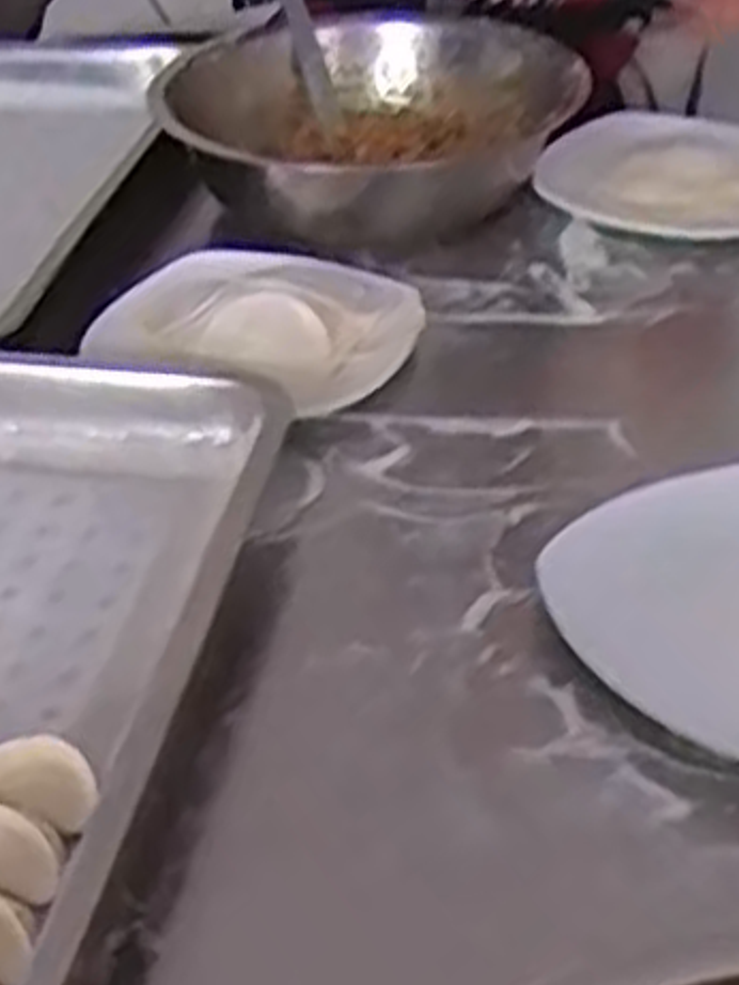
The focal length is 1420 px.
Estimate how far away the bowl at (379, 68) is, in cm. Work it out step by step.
Opposite edges: (148, 98), (588, 98)
Real size ~ 31.6 cm
Size in pixels = 588 - 148 = 440 px
Distance = focal length * real size / size in pixels = 1420 * 31.6 / 440 = 102.0 cm
